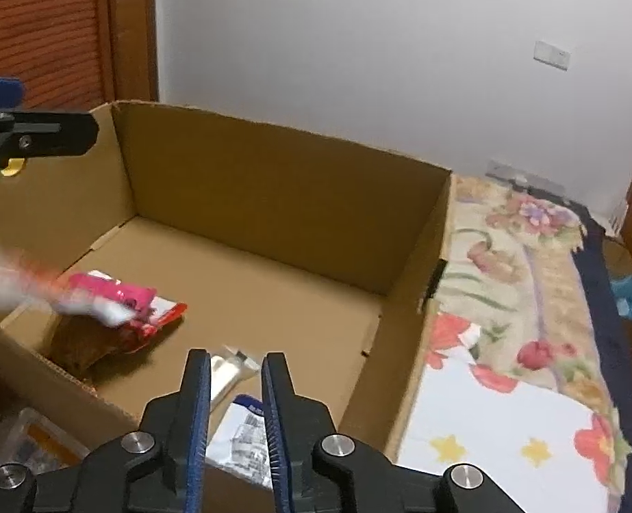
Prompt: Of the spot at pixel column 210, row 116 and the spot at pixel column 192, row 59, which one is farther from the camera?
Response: the spot at pixel column 192, row 59

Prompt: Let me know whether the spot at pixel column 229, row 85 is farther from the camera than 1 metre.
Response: yes

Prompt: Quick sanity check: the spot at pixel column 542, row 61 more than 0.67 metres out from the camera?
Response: yes

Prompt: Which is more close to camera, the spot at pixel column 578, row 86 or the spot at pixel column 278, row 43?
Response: the spot at pixel column 578, row 86

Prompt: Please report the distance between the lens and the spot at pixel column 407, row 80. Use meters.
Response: 1.78 metres

